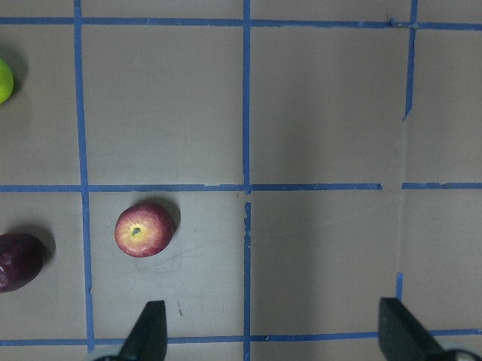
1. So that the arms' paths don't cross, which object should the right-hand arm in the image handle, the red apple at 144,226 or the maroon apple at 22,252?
The red apple
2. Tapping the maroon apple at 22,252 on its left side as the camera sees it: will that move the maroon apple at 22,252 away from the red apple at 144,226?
No
